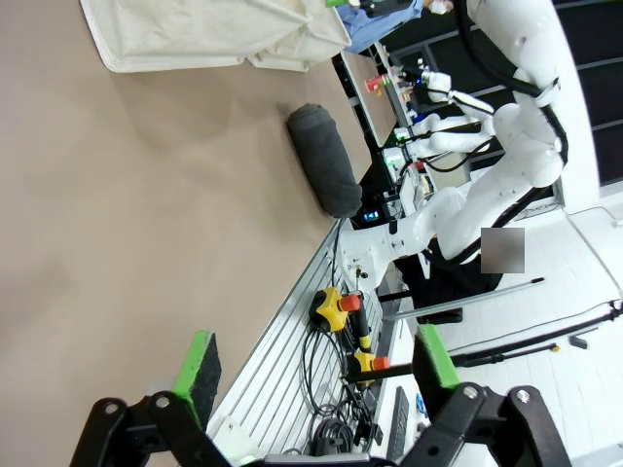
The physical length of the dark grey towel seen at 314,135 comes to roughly 21.2 centimeters.
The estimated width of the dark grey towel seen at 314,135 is 8.0 centimeters.
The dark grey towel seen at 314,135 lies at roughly 57.6 centimeters from the camera.
